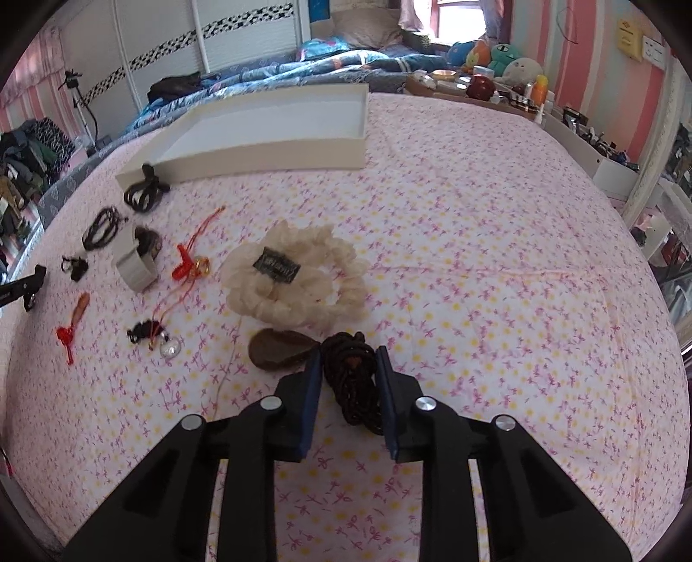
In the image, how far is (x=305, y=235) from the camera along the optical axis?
149 millimetres

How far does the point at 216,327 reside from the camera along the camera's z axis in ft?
0.477

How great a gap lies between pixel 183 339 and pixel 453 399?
0.519 ft

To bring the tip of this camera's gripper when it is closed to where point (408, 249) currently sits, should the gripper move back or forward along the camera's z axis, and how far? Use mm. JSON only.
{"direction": "forward", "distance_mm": 44}

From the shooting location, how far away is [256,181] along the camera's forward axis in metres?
0.231

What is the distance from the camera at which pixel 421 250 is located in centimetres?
17.3

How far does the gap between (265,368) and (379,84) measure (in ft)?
2.671

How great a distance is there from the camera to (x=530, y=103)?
1.412 ft

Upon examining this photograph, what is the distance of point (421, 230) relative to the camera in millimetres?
186

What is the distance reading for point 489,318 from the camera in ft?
0.460

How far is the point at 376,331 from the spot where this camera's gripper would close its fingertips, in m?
0.022

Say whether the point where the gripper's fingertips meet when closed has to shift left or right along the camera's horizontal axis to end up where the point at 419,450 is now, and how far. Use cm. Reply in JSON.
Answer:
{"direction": "right", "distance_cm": 1.9}

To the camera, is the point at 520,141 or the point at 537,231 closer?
the point at 537,231

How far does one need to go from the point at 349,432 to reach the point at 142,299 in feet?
0.569

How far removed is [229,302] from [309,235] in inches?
2.50

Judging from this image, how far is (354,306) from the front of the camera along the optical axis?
13.9 cm

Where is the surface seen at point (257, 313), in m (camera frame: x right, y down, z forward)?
(-0.042, 0.014, 0.120)

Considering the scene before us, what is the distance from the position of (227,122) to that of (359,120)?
0.222 meters

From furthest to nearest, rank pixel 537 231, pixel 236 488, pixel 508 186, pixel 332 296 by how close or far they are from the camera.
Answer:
pixel 508 186, pixel 537 231, pixel 332 296, pixel 236 488

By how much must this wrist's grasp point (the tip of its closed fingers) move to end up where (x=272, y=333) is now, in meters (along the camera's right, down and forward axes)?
(-0.040, -0.010, 0.006)

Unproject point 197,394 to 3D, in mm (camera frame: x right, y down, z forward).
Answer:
(-83, 61, 121)

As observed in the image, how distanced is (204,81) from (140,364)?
2.491 meters

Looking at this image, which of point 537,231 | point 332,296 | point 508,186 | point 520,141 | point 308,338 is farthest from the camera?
point 520,141

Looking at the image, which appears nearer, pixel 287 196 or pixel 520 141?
pixel 287 196

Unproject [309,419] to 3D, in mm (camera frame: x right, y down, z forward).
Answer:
(-12, 42, 75)

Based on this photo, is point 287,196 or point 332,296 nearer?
point 332,296

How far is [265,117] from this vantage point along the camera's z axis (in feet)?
1.109
